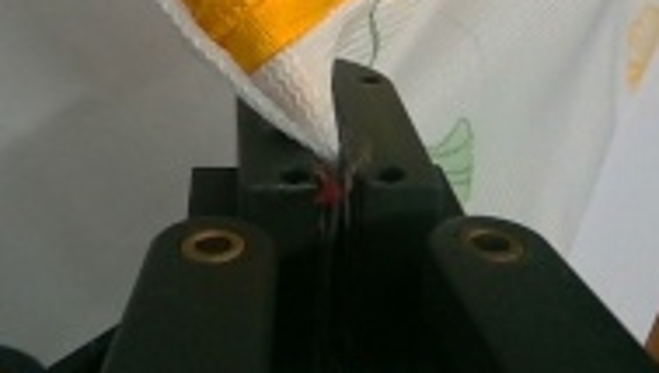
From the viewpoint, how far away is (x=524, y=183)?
20.9cm

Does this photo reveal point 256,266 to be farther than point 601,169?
No

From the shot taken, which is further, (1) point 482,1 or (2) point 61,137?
(1) point 482,1

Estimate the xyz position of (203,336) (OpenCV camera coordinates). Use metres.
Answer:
(-0.010, 0.012, 0.062)

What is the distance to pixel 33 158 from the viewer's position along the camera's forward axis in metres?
0.120

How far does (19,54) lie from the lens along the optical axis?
0.403 feet

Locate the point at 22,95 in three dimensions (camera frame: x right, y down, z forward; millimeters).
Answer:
(-52, -15, 122)

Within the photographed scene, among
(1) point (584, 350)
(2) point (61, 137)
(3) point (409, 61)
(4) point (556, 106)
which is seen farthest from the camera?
(4) point (556, 106)

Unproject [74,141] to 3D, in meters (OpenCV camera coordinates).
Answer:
(-0.044, -0.008, 0.126)

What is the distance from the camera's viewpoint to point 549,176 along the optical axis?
21.6 cm

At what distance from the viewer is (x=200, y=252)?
74 millimetres

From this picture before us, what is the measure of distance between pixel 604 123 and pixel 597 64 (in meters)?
0.019

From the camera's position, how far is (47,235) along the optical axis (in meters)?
0.119

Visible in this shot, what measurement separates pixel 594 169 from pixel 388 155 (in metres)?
0.160

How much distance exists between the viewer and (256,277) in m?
0.069

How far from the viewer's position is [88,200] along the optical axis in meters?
0.125

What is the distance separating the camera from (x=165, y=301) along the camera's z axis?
6.5 cm

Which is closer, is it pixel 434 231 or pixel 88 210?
pixel 434 231

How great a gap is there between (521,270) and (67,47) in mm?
91

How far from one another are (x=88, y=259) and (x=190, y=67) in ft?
0.135

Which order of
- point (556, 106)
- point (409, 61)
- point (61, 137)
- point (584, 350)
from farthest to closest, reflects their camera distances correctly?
1. point (556, 106)
2. point (409, 61)
3. point (61, 137)
4. point (584, 350)

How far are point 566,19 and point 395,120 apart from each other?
160 mm
